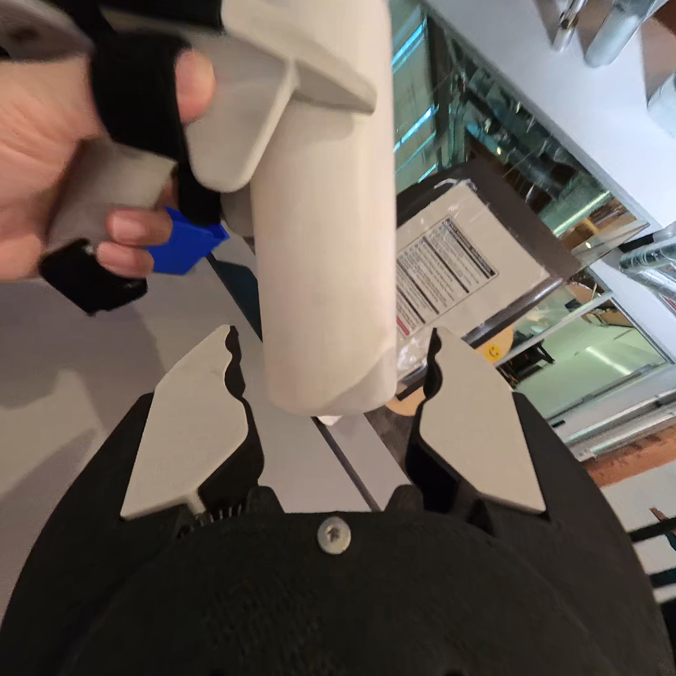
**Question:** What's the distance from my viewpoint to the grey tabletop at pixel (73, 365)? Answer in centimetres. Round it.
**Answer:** 26

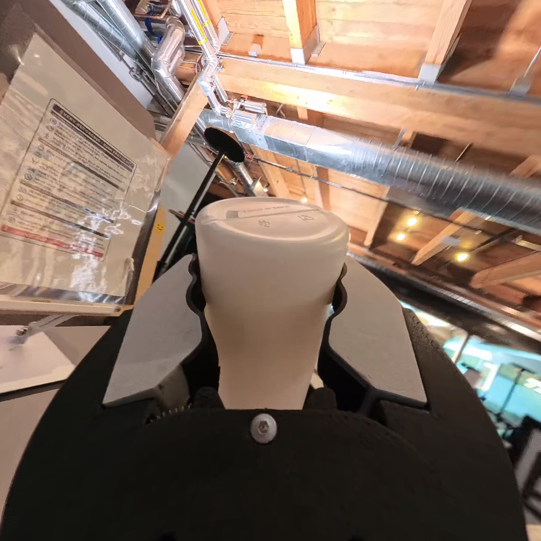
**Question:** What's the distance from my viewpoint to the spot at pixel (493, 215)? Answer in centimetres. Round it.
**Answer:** 216

